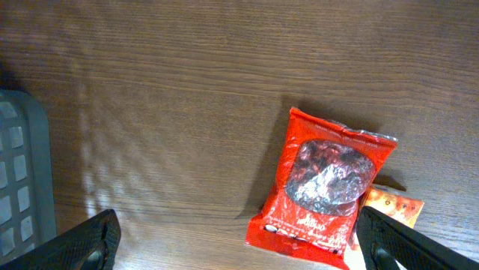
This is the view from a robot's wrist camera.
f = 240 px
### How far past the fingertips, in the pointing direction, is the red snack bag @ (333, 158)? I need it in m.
The red snack bag @ (333, 158) is 0.141m ahead.

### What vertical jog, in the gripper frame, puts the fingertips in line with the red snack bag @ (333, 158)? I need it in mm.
You'd move 58mm down.

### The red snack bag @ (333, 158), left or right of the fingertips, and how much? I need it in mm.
Close to 95mm to the right.

